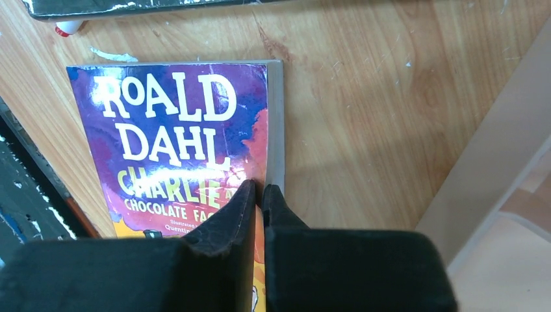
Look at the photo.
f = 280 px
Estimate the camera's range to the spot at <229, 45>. Roughly 14.5 cm
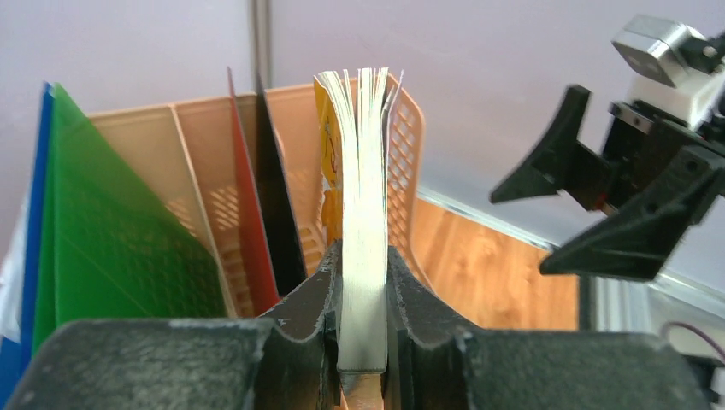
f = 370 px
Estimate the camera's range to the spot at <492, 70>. Roughly 56.5 cm
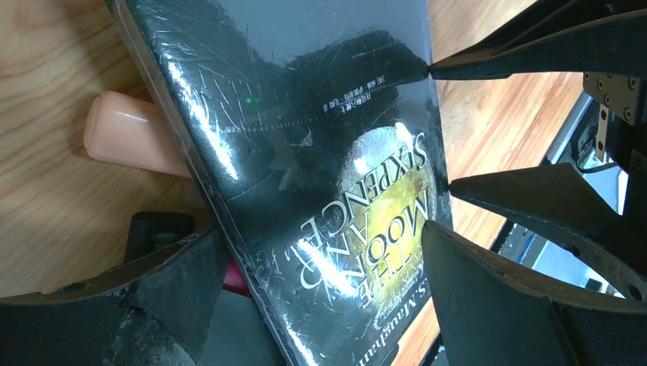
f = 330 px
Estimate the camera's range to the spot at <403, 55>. Roughly 16.8 cm
